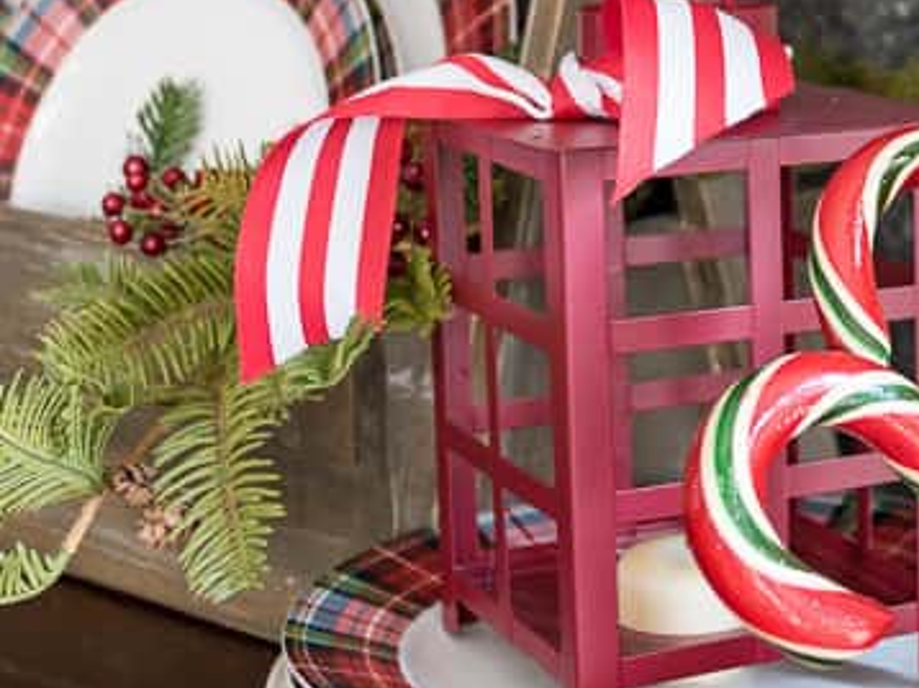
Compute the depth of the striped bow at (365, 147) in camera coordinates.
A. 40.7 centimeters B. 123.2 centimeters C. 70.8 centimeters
B
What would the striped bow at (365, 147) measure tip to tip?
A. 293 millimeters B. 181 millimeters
B
